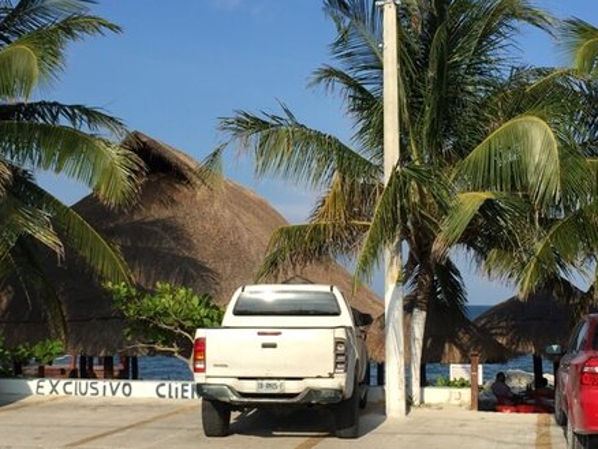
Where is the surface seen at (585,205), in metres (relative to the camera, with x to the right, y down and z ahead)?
(4.28, -0.29, 13.72)

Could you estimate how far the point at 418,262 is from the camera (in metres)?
15.6

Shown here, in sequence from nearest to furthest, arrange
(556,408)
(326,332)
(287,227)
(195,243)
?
(326,332) → (556,408) → (287,227) → (195,243)

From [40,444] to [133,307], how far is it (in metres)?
4.73

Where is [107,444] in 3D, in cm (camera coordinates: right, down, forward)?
(-233, 267, 1113)

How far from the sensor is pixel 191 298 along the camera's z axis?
16005 millimetres

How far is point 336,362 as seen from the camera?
10.7m

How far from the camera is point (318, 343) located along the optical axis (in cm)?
1066

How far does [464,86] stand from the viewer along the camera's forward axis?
15.1 meters

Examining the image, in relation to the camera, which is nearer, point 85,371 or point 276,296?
point 276,296

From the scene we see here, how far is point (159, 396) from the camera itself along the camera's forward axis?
15.9m

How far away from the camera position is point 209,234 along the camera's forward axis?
66.4ft

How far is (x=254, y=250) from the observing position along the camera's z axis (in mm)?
20173

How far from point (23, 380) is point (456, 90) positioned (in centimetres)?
907

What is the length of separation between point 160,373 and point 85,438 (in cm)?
2760

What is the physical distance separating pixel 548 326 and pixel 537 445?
698 centimetres

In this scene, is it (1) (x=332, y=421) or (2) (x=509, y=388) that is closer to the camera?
(1) (x=332, y=421)

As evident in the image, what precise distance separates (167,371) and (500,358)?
2512cm

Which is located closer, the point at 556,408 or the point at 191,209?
the point at 556,408

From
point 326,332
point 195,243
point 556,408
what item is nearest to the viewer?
point 326,332

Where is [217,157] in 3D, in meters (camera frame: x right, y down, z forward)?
(-1.27, -1.04, 14.37)

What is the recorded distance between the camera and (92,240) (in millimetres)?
16438

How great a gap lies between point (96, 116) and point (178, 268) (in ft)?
12.5
